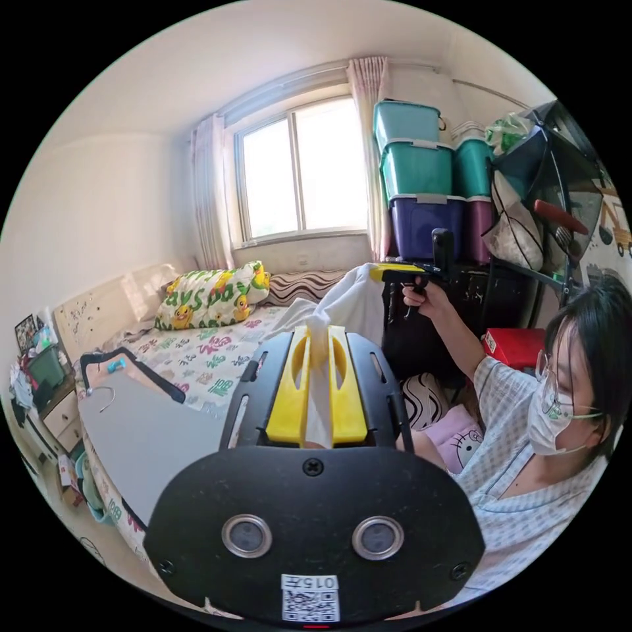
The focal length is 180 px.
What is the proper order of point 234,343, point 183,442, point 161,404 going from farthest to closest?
point 234,343 > point 161,404 > point 183,442

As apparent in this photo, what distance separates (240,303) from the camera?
60.35 inches

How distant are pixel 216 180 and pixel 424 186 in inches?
95.25

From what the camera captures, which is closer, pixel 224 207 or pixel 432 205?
pixel 432 205

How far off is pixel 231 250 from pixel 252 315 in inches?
47.32

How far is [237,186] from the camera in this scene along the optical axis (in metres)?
2.10

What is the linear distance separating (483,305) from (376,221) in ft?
3.51

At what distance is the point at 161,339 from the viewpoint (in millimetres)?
1412

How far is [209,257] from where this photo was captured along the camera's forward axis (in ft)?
7.58

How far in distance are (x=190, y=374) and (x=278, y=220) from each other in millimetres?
2107

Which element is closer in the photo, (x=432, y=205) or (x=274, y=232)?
(x=432, y=205)

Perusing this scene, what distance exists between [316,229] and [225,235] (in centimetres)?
122.5

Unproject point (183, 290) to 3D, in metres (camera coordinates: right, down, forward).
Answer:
(-1.429, -0.324, 1.639)

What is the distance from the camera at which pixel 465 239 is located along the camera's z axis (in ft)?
2.88

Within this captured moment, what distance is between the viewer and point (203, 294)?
1620 millimetres

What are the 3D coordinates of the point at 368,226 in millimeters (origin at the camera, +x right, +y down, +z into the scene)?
(463, -852, 1505)

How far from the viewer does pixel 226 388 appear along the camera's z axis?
81.6 centimetres

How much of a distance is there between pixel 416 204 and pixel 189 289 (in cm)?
210.5

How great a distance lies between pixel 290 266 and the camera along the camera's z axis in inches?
83.61

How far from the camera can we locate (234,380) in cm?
86.5

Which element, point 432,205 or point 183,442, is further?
point 432,205

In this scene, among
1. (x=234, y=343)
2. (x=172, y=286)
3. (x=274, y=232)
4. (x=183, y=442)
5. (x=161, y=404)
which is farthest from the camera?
(x=274, y=232)

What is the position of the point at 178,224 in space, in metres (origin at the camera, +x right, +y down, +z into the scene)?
(-2.279, -1.580, 2.239)
